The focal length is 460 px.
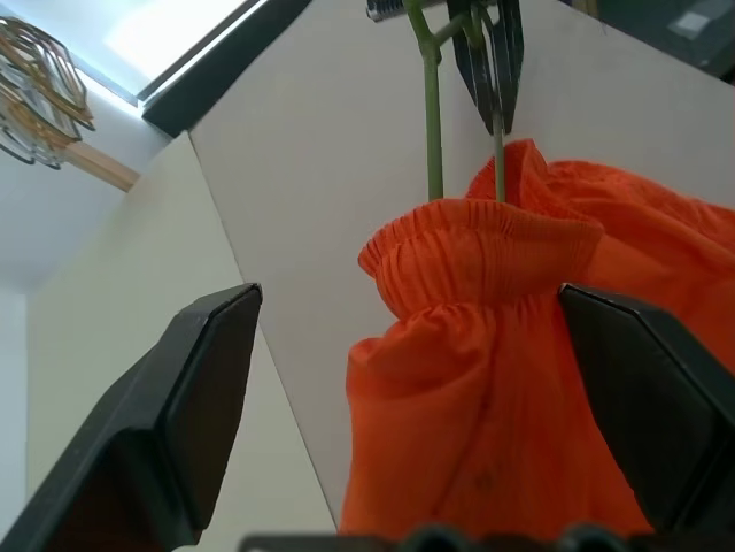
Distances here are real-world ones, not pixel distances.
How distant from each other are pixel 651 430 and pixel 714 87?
0.32 m

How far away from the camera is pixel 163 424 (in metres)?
0.06

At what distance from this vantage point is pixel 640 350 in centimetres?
7.5

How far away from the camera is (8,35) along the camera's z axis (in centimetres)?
68.5

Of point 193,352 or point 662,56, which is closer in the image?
point 193,352

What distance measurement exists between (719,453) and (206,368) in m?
0.07

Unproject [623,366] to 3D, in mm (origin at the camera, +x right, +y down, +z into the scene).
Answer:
(45, 16, 79)

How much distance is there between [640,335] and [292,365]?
377 millimetres

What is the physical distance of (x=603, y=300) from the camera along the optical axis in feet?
0.29

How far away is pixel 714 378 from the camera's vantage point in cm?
6.5

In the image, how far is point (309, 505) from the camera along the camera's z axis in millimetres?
358

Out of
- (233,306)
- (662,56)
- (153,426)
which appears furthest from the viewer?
(662,56)

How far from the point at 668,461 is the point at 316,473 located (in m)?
0.34

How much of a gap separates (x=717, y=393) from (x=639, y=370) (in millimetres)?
13

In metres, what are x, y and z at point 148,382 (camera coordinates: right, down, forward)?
(-0.032, 0.016, 0.064)

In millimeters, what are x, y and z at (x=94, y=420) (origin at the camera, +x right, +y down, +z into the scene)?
(-37, 20, 61)

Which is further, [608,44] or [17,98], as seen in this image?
[17,98]

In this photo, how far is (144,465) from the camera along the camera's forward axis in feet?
0.20

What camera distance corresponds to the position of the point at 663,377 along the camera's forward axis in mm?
70

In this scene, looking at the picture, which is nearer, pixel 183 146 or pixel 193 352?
pixel 193 352

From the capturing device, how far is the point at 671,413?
68mm

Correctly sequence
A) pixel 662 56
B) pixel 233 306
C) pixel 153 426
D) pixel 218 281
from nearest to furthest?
pixel 153 426 → pixel 233 306 → pixel 662 56 → pixel 218 281

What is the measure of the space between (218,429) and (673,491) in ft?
0.24
